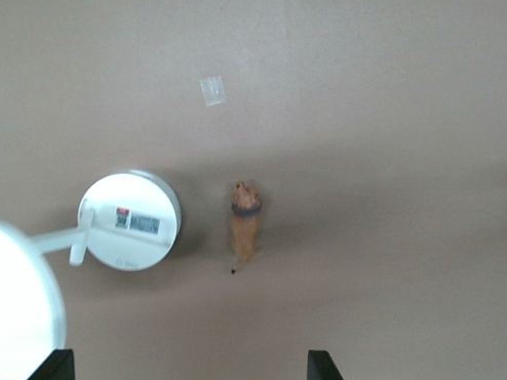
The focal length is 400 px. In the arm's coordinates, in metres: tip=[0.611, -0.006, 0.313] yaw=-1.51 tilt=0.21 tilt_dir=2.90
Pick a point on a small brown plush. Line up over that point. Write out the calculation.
Small brown plush: pixel (247, 205)
Where the gripper would land: (225, 184)
Gap right in the picture ≈ 0.025 m
Gap up in the picture ≈ -0.007 m
Picture right, in the arm's axes = (cos(yaw), sin(yaw)) = (cos(-1.51), sin(-1.51)) = (0.061, -0.998)
Picture up, in the arm's axes = (-sin(yaw), cos(yaw)) = (0.998, 0.061)
Move = gap right × picture right + gap up × picture up = 0.025 × (0.061, -0.998) + (-0.007) × (0.998, 0.061) = (-0.005, -0.025) m
Target = tip + move = (0.611, -0.006) + (-0.005, -0.025) = (0.606, -0.031) m
Length of the move = √((-0.005)² + (-0.025)²) = 0.025 m
Already lined up (within 0.02 m)? 0.025 ≥ 0.02, so no
